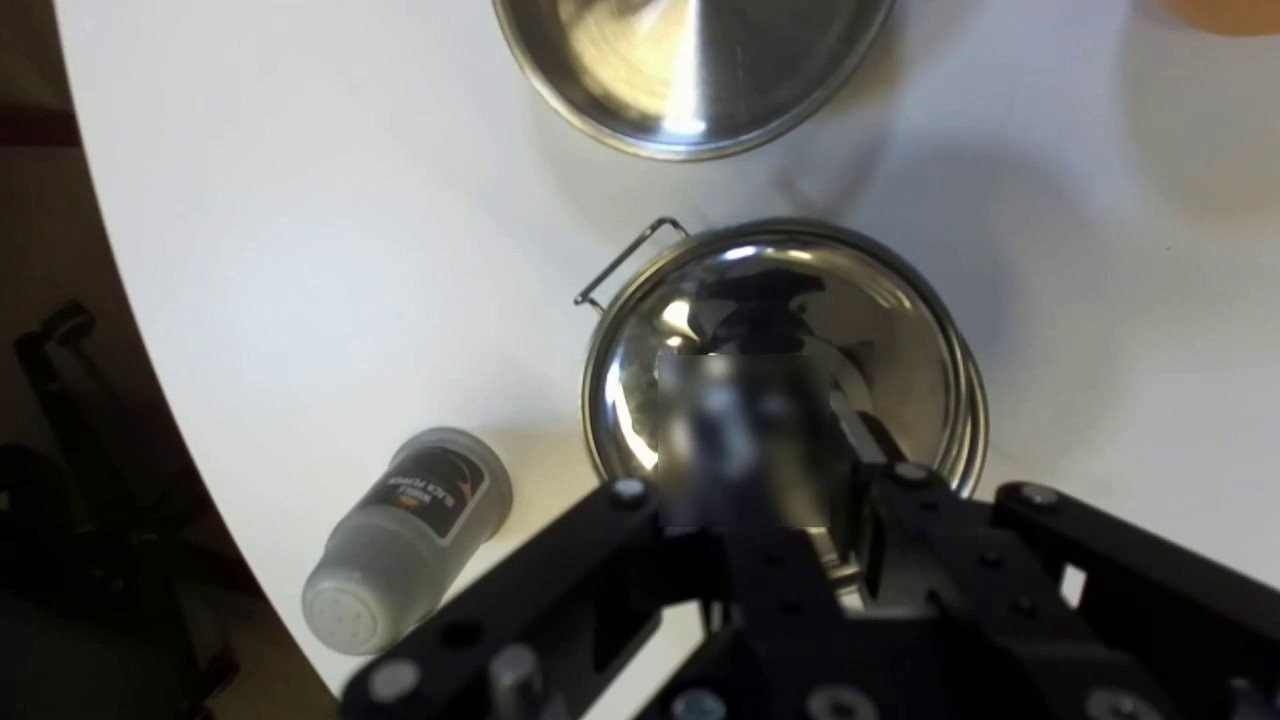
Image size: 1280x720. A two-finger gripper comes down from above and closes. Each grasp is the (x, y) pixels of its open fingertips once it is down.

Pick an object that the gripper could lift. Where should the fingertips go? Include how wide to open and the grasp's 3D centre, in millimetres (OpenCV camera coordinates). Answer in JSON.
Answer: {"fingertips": [[358, 473], [441, 609]], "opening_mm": 50, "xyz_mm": [-74, 56, 225]}

